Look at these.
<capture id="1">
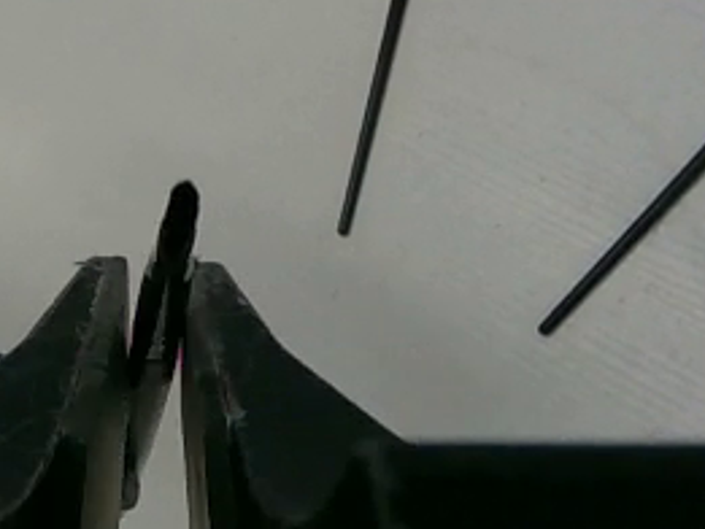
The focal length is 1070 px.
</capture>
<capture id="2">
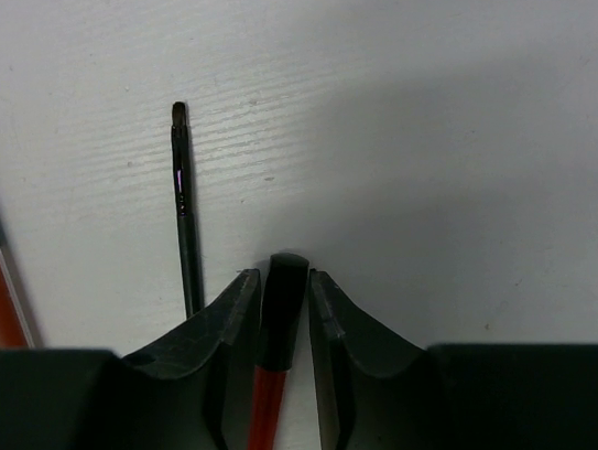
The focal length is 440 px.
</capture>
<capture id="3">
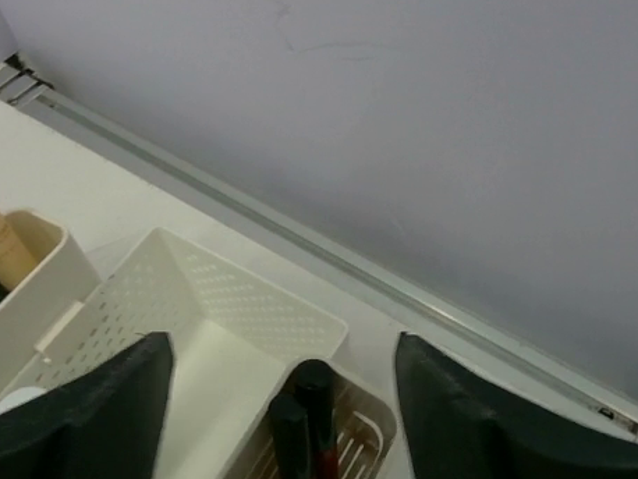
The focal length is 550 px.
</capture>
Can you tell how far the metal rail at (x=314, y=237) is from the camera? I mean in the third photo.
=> Depth: 0.425 m.
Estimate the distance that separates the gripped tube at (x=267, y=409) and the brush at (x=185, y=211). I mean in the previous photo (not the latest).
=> ~0.076 m
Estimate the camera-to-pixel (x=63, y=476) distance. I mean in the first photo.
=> 0.077 m, roughly.
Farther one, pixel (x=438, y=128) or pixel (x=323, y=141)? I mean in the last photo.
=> It's pixel (x=323, y=141).
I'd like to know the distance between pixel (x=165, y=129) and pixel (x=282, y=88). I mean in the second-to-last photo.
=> approx 0.042 m
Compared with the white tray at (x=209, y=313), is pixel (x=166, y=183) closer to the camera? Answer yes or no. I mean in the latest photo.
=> no
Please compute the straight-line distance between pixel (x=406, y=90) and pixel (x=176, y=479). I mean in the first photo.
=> Just about 0.189 m.
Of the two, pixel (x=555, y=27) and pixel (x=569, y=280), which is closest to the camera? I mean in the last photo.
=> Pixel (x=555, y=27) is closer to the camera.
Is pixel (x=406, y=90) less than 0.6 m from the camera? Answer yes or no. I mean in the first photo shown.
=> yes
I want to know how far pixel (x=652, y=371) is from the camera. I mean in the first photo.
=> I'd estimate 0.390 m.
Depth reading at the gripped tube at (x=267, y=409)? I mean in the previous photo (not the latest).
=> Roughly 0.154 m.
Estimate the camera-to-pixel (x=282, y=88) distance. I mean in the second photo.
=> 0.141 m, roughly.
